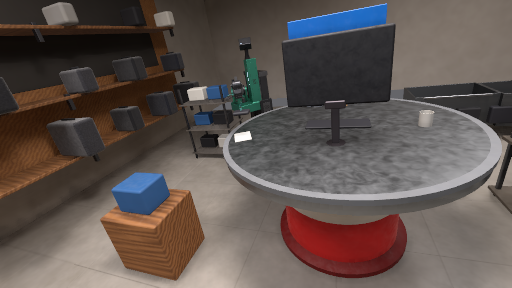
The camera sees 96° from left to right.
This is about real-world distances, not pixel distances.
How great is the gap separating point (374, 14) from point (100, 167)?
13.572 feet

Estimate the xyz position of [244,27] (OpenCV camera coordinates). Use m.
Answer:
(-0.318, -3.225, 6.433)

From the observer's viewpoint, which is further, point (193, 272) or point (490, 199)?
point (490, 199)

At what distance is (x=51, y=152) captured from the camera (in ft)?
9.028

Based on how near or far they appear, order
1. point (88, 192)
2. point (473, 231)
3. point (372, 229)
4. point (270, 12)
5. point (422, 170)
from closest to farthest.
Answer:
point (422, 170), point (372, 229), point (473, 231), point (88, 192), point (270, 12)

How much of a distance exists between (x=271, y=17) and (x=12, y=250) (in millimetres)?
6484

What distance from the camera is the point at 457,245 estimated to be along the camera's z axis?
5.704 ft

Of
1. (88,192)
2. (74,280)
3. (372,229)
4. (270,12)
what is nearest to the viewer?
(372,229)

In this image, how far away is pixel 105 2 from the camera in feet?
11.010

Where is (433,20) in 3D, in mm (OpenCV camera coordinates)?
(3894, -2709, 5098)

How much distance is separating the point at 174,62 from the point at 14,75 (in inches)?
80.34

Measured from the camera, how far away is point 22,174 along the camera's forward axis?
2395 millimetres

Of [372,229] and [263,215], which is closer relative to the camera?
[372,229]

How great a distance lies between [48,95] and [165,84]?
199.9 centimetres

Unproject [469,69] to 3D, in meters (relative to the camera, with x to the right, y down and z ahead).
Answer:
(4.827, -1.684, 5.254)

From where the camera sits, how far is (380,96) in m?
1.290

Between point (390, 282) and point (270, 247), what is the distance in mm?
888

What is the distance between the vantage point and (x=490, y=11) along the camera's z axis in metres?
4.756

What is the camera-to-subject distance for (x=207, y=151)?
378.5 centimetres

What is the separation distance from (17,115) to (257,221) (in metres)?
2.766

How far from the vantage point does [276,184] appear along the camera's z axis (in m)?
1.168

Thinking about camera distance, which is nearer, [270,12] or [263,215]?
[263,215]

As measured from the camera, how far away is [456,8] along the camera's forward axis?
4.900 meters
